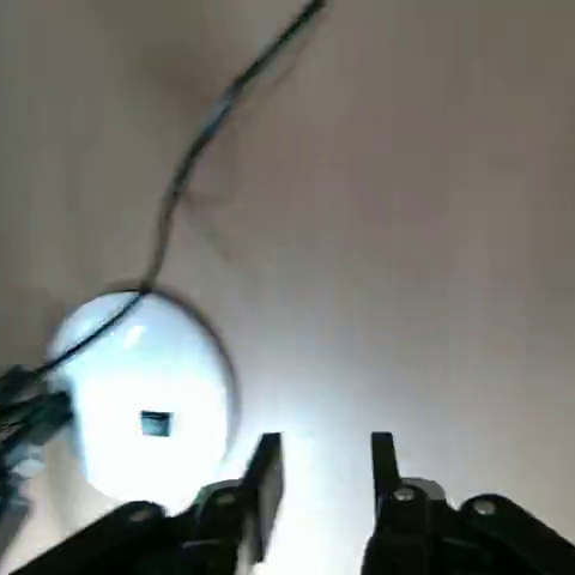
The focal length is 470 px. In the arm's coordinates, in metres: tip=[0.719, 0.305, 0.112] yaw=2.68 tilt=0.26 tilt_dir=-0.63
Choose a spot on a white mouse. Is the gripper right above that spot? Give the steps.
White mouse: at (150, 388)
Where the gripper would land: (390, 372)
Error right in the image ≈ -0.153 m
Error up in the image ≈ -0.017 m
Image right, in the arm's axes = (cos(yaw), sin(yaw)) = (cos(2.68), sin(2.68)) = (-0.895, 0.445)
Image up, in the arm's axes = (-sin(yaw), cos(yaw)) = (-0.445, -0.895)
Move = error right × image right + error up × image up = -0.153 × (-0.895, 0.445) + (-0.017) × (-0.445, -0.895) = (0.144, -0.053) m
New position = tip + move = (0.719, 0.305) + (0.144, -0.053) = (0.863, 0.252) m
Distance to move = √(0.144² + (-0.053)²) = 0.153 m
Lined up (within 0.02 m)? 0.153 ≥ 0.02, so no
